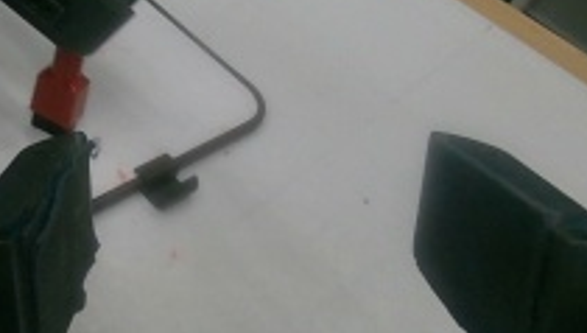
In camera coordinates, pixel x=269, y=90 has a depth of 11.3 inches.
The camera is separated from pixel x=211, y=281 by 7.9 inches.
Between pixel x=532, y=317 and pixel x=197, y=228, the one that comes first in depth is pixel x=532, y=317.
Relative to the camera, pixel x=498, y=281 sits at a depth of 3.5 inches.
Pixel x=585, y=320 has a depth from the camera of 3.2 inches.
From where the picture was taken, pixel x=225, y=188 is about 9.2 inches away.
